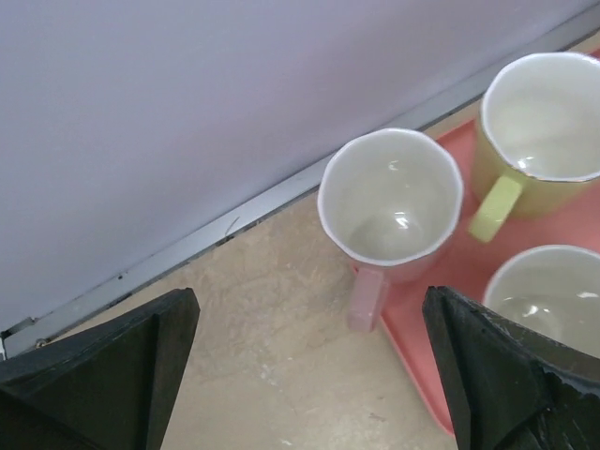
What's the depth to the surface at x=362, y=210? In inches, please. -> approx. 12.2 inches
Measure the straight-line distance from the surface at x=309, y=377 to the surface at x=362, y=210. In inches, please. -> approx. 5.4 inches
Of the surface at x=551, y=314 and the surface at x=425, y=61, which sits deeper in the scene? -> the surface at x=425, y=61
depth from camera for the surface at x=72, y=221
In inches, please. -> approx. 12.6 inches
